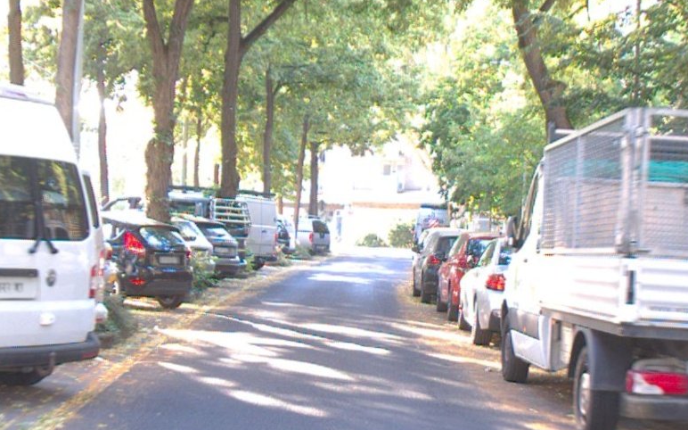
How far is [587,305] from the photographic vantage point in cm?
1056

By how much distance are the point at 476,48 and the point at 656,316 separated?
60723mm

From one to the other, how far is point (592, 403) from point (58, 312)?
433 centimetres

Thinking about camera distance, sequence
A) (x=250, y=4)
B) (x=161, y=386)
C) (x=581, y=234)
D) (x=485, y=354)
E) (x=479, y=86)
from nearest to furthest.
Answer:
(x=581, y=234) → (x=161, y=386) → (x=485, y=354) → (x=250, y=4) → (x=479, y=86)

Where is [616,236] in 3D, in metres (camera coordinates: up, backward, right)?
(-0.14, -9.73, 1.83)

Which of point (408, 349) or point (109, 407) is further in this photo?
point (408, 349)

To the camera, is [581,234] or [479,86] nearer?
[581,234]

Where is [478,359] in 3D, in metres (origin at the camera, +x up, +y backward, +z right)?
(-1.62, -17.09, 1.59)

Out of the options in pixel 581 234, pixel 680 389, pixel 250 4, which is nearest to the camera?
pixel 680 389

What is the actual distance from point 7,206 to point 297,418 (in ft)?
9.19

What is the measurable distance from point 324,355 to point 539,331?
14.4 ft

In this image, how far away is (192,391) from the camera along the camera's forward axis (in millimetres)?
12812

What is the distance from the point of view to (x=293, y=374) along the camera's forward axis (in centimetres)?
1451

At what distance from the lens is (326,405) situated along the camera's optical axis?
1206 cm

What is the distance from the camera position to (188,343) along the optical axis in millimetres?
17720

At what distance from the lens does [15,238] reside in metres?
11.2

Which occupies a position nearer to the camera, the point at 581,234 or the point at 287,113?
the point at 581,234

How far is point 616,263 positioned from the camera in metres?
9.70

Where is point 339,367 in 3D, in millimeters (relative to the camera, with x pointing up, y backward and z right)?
(-1548, -15396, -42)

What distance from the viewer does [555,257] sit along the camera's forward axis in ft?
39.1

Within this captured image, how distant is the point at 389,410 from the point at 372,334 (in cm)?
821

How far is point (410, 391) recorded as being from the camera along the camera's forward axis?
44.6ft

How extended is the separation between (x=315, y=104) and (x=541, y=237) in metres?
47.9
